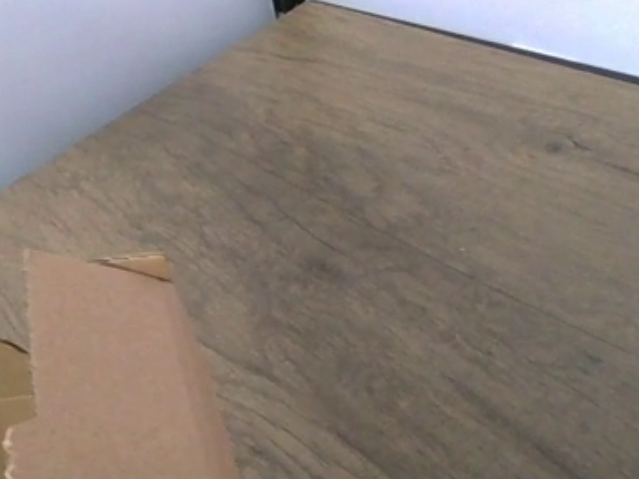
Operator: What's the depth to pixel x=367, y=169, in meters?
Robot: 0.564 meters.
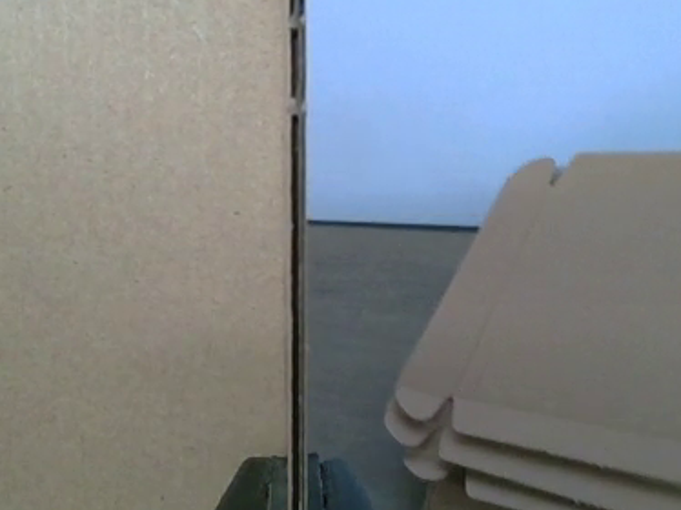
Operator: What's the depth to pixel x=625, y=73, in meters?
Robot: 0.481 meters.
